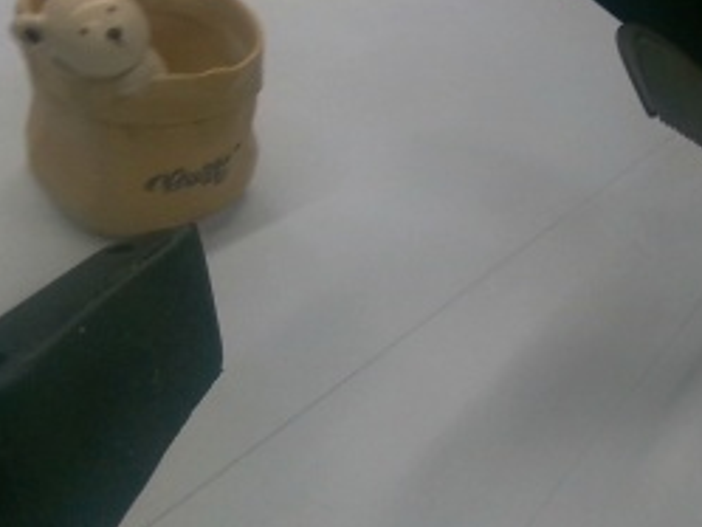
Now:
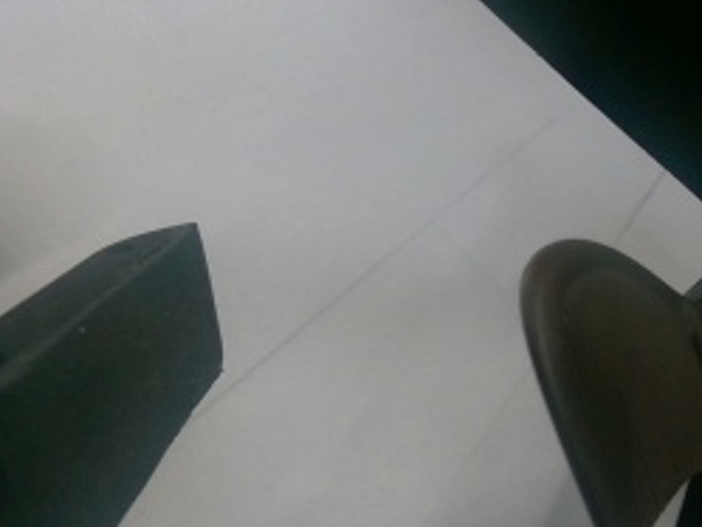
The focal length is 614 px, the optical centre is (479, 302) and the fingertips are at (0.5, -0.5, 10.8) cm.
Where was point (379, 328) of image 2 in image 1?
[547, 283]
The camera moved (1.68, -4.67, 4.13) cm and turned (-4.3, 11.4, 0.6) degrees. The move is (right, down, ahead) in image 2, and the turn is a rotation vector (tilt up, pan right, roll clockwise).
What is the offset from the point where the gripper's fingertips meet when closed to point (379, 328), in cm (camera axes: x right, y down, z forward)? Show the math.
Same point in image 1: (547, 283)
Lens distortion: small
With the camera's turn undone = (547, 283) rotated by (4.3, -11.4, -0.6) degrees = (424, 237)
Parallax in y = 237 − 328 = -91 px
Pixels from centre = 237 − 302 = -65 px
Depth = (focal length × move down − pixels from centre × move ahead) ÷ parallax = (614 × (-4.67) − (-65) × 4.13) ÷ (-91) = (-2867.38 − (-268.45)) ÷ (-91) = -2598.93 ÷ (-91) = 28.6 cm
Right of the camera = (x − centre x) × depth ÷ focal length = (379 − 479) × 28.6 ÷ 614 = -4.7 cm
Down from the camera = (y − centre y) × depth ÷ focal length = (328 − 302) × 28.6 ÷ 614 = 1.2 cm
Offset = (right, down, depth) − fingertips = (-4.7, 1.2, 28.6) − (0.5, -0.5, 10.8) = (-5.2, 1.7, 17.8) cm
Between the fingers? no
